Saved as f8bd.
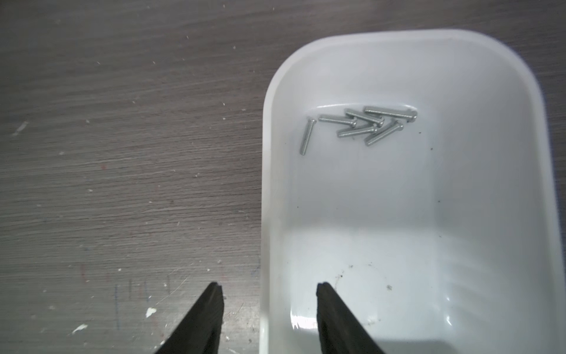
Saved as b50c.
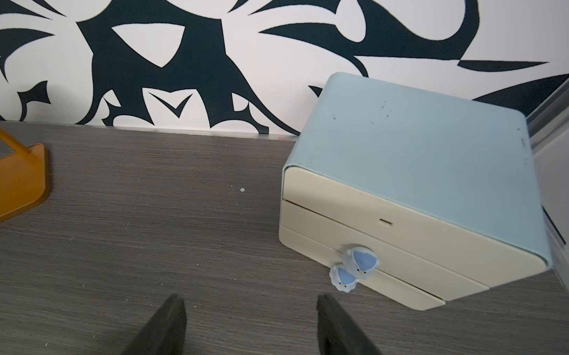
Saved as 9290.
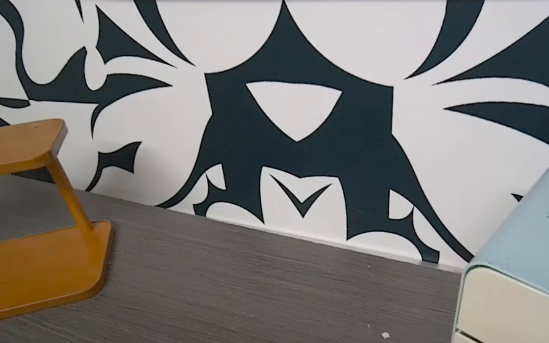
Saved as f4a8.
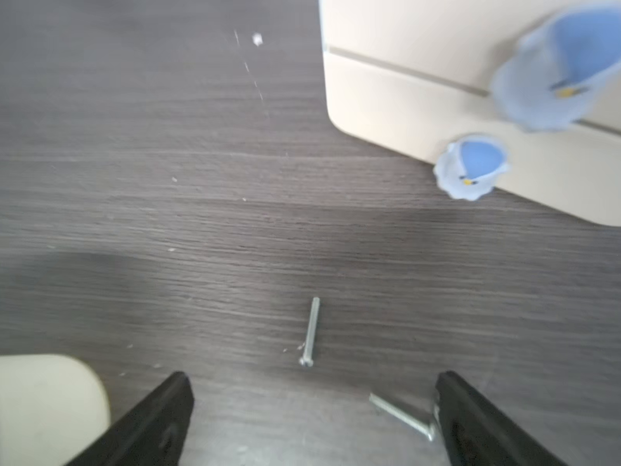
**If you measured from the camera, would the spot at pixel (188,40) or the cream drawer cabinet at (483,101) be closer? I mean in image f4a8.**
Closer: the cream drawer cabinet at (483,101)

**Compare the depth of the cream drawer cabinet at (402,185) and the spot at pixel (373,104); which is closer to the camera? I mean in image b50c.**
Looks like the cream drawer cabinet at (402,185).

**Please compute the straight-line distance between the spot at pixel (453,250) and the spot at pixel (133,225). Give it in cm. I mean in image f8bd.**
29.3cm or so.

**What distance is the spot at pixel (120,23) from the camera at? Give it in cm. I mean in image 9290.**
It's about 56.0cm away.

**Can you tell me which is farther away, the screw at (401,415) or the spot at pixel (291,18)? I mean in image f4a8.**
It's the spot at pixel (291,18).

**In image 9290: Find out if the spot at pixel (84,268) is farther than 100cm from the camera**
no

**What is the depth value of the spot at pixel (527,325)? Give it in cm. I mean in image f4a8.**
Around 12.9cm.

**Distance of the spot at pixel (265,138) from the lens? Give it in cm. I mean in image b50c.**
Roughly 43.7cm from the viewpoint.

